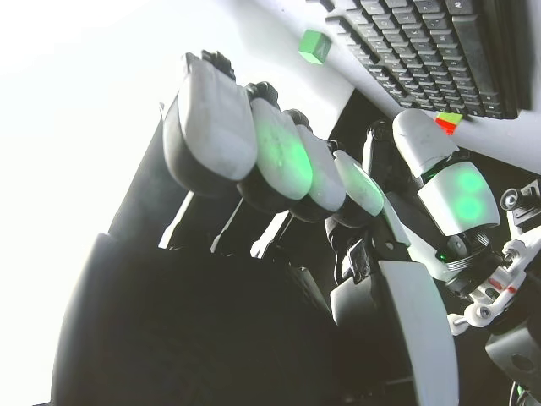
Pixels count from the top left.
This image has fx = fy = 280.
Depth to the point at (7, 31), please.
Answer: 11.0 inches.
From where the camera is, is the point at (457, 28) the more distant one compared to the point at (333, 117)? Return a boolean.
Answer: False
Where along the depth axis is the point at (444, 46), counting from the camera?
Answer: 9.3 inches.
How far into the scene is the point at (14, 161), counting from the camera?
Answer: 12.9 inches.
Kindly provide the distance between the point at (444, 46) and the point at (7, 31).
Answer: 17.1 inches.
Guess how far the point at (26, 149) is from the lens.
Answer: 13.0 inches.
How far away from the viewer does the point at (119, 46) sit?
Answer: 13.4 inches.
